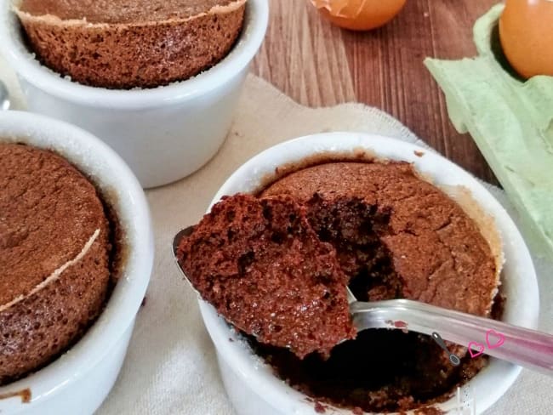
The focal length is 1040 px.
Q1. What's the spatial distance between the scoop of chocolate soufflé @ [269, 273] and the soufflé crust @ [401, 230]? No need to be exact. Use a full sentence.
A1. Measured point to point, the scoop of chocolate soufflé @ [269, 273] and the soufflé crust @ [401, 230] are 39mm apart.

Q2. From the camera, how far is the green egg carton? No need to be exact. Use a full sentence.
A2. In this image, the depth of the green egg carton is roughly 337mm.

